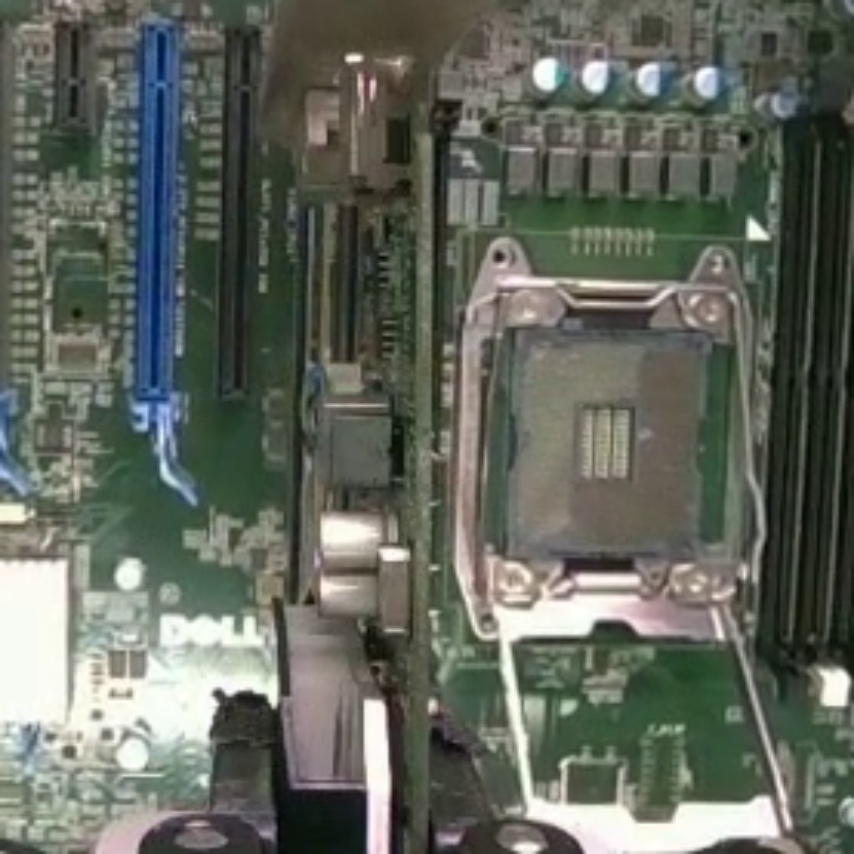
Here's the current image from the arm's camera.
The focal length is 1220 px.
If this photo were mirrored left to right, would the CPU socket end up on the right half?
No.
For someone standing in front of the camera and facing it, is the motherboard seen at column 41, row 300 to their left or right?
Right.
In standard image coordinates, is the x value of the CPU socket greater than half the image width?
Yes.
